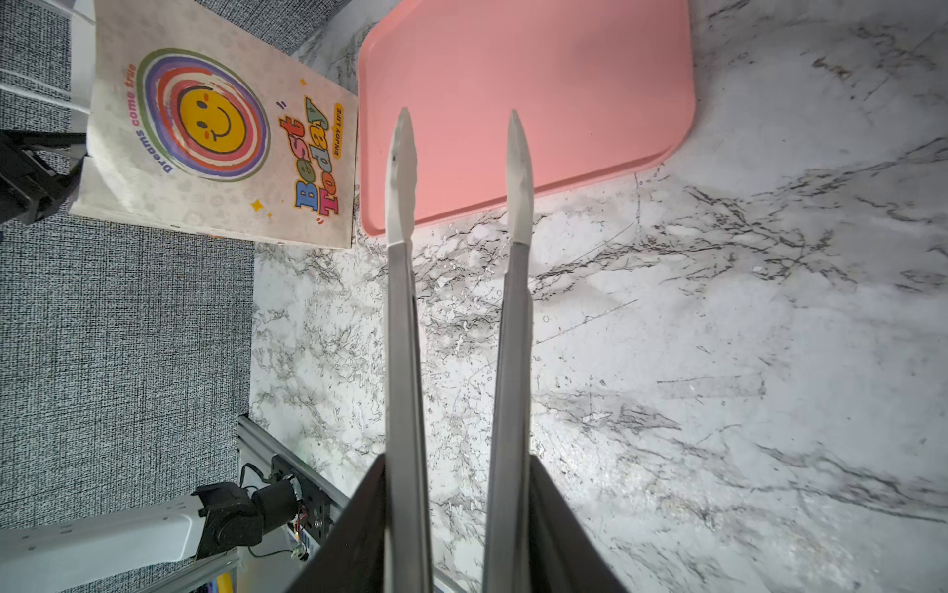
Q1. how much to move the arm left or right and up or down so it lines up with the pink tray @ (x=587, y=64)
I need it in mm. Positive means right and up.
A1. 109, 117

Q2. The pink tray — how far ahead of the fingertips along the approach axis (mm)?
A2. 259

